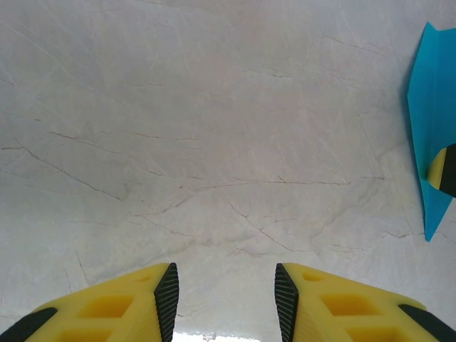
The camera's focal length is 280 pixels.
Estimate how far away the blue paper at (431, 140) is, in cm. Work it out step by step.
True span: about 20.3 cm
Endpoints: (431, 25), (431, 237)
Span in the image = 237 - 25 = 212 px
Distance = focal length * true span / span in the image = 280 * 20.3 / 212 = 26.8 cm
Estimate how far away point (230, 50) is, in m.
0.201
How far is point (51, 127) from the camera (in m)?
0.161
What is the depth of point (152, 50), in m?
0.183
